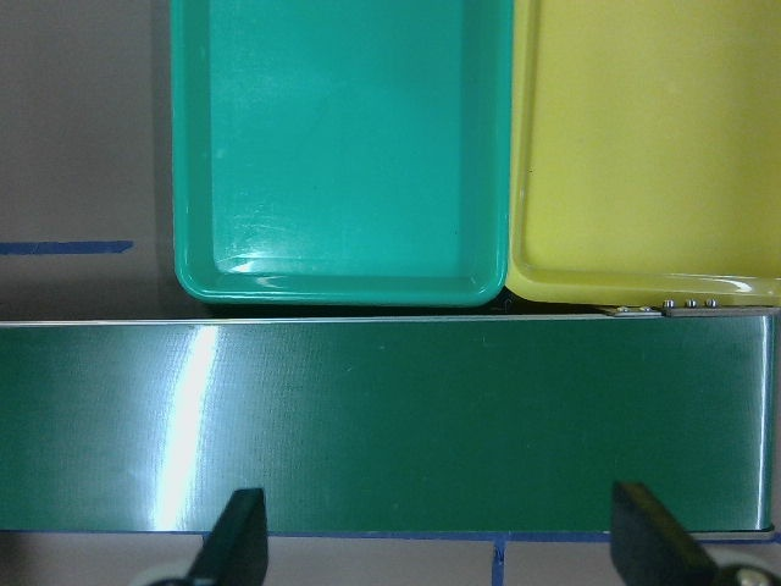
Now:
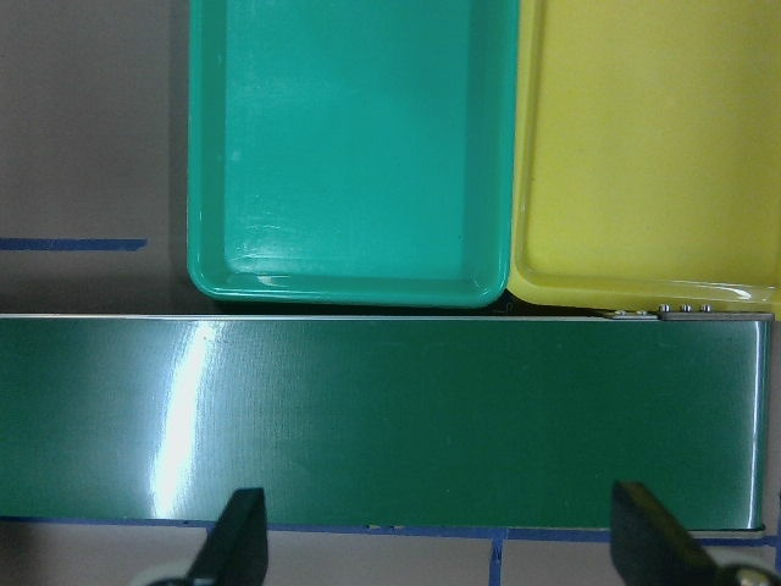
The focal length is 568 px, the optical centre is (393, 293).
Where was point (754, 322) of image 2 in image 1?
[762, 317]
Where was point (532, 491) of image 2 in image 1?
[534, 494]
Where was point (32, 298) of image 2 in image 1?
[17, 304]
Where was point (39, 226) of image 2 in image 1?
[22, 229]
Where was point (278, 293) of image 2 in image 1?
[269, 294]
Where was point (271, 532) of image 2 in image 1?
[272, 538]
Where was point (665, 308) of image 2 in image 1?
[669, 303]
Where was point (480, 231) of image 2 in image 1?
[476, 226]
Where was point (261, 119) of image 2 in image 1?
[248, 113]
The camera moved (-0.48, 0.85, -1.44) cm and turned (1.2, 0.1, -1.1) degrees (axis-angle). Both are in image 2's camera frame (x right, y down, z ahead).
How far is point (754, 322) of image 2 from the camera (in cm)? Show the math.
In image 1: (762, 317)
Lens distortion: small
Corrected for the turn = (762, 317) rotated by (-1.2, -0.1, 1.1) degrees = (760, 336)
Disparity in y = 336 − 322 = 14 px
Pixels from centre = 336 − 293 = 43 px
Depth = (focal length × move down − pixels from centre × move ahead) / disparity = (568 × 0.85 − 43 × (-1.44)) / 14 = (482.8 − (-61.92)) / 14 = 544.72 / 14 = 38.9 cm
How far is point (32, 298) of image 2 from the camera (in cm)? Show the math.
In image 1: (17, 304)
Lens distortion: small
Corrected for the turn = (17, 304) rotated by (-1.2, -0.1, 1.1) degrees = (15, 309)
Disparity in x = 15 − 32 = -17 px
Pixels from centre = 15 − 393 = -378 px
Depth = (focal length × move right − pixels from centre × move ahead) / disparity = (568 × (-0.48) − (-378) × (-1.44)) / (-17) = (-272.64 − 544.32) / (-17) = -816.96 / (-17) = 48.1 cm
